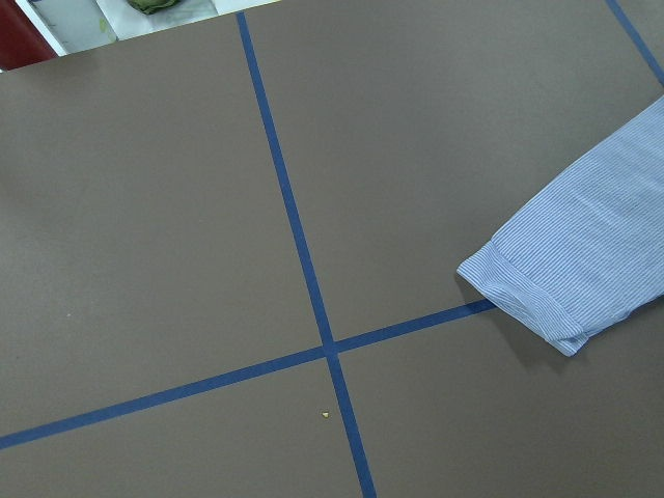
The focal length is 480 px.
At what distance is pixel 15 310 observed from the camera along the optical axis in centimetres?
44.2

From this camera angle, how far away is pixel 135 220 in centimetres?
46.8

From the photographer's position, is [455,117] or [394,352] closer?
[394,352]

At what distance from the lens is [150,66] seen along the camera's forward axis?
0.533 metres

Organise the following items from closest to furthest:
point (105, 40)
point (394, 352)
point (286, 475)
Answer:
point (286, 475), point (394, 352), point (105, 40)

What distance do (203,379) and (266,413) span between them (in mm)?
61

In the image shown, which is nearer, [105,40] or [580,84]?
[580,84]

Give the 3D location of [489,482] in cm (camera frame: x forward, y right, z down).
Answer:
(37.2, 12.1, 17.9)

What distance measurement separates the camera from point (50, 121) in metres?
0.514

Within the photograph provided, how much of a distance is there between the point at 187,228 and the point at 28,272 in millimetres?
154

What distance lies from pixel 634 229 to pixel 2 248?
23.23 inches

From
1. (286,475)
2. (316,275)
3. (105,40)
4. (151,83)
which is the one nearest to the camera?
(286,475)

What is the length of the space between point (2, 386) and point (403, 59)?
0.496 meters

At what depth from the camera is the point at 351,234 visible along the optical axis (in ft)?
1.478

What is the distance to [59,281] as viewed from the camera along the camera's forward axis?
45.0 cm

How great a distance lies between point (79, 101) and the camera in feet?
1.711

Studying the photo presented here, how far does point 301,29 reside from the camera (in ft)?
1.769

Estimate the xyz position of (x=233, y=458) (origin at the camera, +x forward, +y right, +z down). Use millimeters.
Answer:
(389, -79, 166)

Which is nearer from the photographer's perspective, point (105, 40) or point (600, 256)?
point (600, 256)

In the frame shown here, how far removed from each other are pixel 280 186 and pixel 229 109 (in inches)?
4.27

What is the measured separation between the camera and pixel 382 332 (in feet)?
1.369

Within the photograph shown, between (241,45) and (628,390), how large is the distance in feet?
1.657

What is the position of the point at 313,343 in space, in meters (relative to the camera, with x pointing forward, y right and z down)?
(0.417, -0.016, 0.080)
